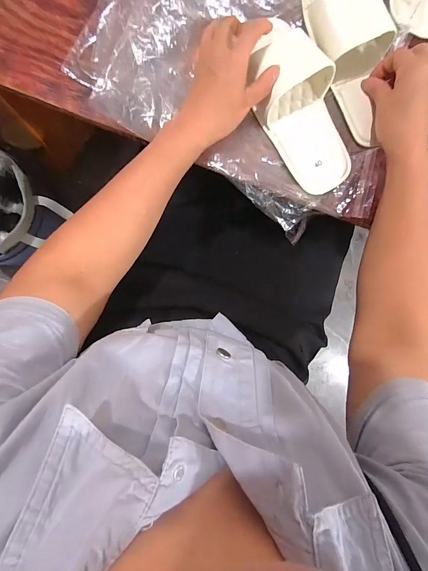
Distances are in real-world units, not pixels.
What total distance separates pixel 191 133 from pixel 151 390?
10.84 inches

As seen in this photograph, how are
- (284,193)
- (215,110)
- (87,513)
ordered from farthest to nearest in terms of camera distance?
1. (284,193)
2. (215,110)
3. (87,513)

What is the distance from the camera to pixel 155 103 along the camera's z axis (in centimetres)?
38.4

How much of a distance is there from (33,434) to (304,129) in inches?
16.73

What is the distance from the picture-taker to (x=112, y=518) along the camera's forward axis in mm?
131

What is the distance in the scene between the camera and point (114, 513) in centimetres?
13.3

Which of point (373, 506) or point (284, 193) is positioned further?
point (284, 193)

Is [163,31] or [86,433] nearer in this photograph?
[86,433]

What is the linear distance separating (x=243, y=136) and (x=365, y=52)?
199 millimetres

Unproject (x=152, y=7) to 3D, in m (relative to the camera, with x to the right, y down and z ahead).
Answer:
(-0.070, -0.315, 0.343)

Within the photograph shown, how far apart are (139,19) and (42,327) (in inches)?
13.90

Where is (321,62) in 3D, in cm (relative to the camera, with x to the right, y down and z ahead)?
(12.7, -26.5, 35.9)

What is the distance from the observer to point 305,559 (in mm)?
141

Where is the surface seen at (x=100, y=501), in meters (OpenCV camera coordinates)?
(-0.053, 0.100, 0.141)

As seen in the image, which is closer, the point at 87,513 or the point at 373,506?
the point at 87,513

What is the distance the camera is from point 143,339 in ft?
0.93

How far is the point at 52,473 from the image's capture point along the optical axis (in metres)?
0.15

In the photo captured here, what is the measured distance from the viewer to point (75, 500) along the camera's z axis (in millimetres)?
144

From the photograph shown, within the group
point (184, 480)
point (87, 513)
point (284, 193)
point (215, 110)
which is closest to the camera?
point (87, 513)

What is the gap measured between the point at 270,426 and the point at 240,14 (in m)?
0.48

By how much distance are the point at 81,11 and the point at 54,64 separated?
76mm

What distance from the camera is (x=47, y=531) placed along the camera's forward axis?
13.7cm

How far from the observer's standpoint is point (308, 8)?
375 mm
